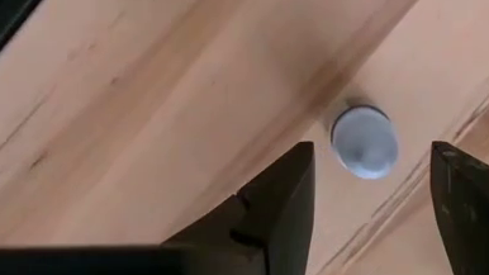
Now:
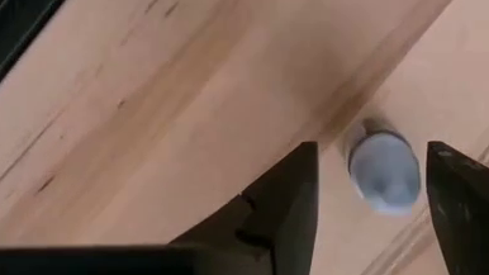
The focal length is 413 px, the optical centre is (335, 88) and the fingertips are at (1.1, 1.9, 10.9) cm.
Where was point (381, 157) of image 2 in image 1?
[361, 129]
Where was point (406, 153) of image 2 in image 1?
[384, 126]
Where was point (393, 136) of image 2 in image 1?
[373, 110]
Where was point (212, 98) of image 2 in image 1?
[200, 76]
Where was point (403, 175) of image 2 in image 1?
[381, 145]
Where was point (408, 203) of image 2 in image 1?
[385, 169]
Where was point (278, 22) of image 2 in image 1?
[264, 3]
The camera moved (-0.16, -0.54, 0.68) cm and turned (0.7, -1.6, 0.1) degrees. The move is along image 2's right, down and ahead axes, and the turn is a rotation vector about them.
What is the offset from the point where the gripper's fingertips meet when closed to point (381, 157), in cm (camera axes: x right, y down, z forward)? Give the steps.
In image 1: (361, 129)
Lens distortion: small
Without the rotation = (361, 129) rotated by (-0.7, 1.6, -0.1) degrees = (373, 134)
Disparity in y = 134 − 157 = -23 px
Pixels from centre = 134 − 88 = 46 px
Depth = (focal length × move down − pixels from centre × move ahead) / disparity = (413 × (-0.54) − 46 × 0.68) / (-23) = (-223.02 − 31.28) / (-23) = -254.3 / (-23) = 11.1 cm
Right of the camera = (x − centre x) × depth / focal length = (381 − 335) × 11.1 / 413 = 1.2 cm
Down from the camera = (y − centre y) × depth / focal length = (157 − 88) × 11.1 / 413 = 1.9 cm
From the fingertips = (right, down, depth) − fingertips = (1.2, 1.9, 11.1) − (1.1, 1.9, 10.9) = (0.1, 0.0, 0.2) cm
Would the fingertips close on that exact spot? yes
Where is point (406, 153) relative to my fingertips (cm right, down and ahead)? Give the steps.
In image 1: (384, 126)
Lens distortion: small
Without the rotation = (384, 126) rotated by (-0.7, 1.6, -0.1) degrees = (396, 131)
Disparity in y = 131 − 153 = -22 px
Pixels from centre = 131 − 88 = 43 px
Depth = (focal length × move down − pixels from centre × move ahead) / disparity = (413 × (-0.54) − 43 × 0.68) / (-22) = (-223.02 − 29.24) / (-22) = -252.26 / (-22) = 11.5 cm
Right of the camera = (x − centre x) × depth / focal length = (406 − 335) × 11.5 / 413 = 2.0 cm
Down from the camera = (y − centre y) × depth / focal length = (153 − 88) × 11.5 / 413 = 1.8 cm
From the fingertips = (right, down, depth) − fingertips = (2.0, 1.8, 11.5) − (1.1, 1.9, 10.9) = (0.9, -0.1, 0.6) cm
Would the fingertips close on that exact spot? maybe
